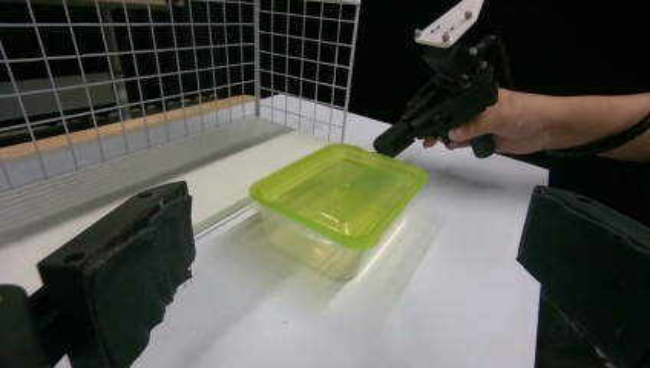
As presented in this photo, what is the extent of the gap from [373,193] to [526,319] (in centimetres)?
16.1

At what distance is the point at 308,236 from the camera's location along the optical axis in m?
0.250

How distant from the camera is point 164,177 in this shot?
0.334m

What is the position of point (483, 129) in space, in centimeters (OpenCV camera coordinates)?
(16.7, -5.8, 34.9)

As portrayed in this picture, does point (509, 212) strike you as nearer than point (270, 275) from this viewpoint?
No

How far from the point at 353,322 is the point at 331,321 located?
1.5 centimetres

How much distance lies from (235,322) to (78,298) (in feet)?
0.571

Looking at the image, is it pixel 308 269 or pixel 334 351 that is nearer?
pixel 334 351

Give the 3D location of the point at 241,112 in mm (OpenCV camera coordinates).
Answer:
(-137, -117, 546)

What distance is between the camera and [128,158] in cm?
35.7

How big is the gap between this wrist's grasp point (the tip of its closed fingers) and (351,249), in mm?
121

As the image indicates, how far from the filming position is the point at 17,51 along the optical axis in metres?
0.379

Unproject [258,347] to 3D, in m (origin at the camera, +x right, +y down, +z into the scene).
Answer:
(-0.040, 0.099, 0.200)

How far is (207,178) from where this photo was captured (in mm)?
339

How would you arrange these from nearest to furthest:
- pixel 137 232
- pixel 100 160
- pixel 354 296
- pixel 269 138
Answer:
1. pixel 137 232
2. pixel 354 296
3. pixel 100 160
4. pixel 269 138

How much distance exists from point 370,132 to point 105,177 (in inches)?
14.73

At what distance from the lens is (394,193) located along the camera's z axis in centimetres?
31.9

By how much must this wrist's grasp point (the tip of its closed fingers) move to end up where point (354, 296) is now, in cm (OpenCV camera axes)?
(1.2, 7.5, 12.9)

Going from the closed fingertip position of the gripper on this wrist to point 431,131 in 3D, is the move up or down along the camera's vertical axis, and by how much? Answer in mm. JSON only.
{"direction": "up", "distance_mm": 62}

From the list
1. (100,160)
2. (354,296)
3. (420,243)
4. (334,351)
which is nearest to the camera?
(334,351)

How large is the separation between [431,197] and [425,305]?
0.555 ft

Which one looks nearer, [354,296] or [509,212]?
[354,296]

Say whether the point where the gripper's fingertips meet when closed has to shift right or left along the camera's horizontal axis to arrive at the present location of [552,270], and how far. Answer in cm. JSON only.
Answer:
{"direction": "right", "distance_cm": 4.4}

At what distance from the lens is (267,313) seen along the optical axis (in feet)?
0.728

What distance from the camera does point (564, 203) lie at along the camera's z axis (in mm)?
76

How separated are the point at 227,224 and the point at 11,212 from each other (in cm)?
16.5

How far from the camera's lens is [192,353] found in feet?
0.631
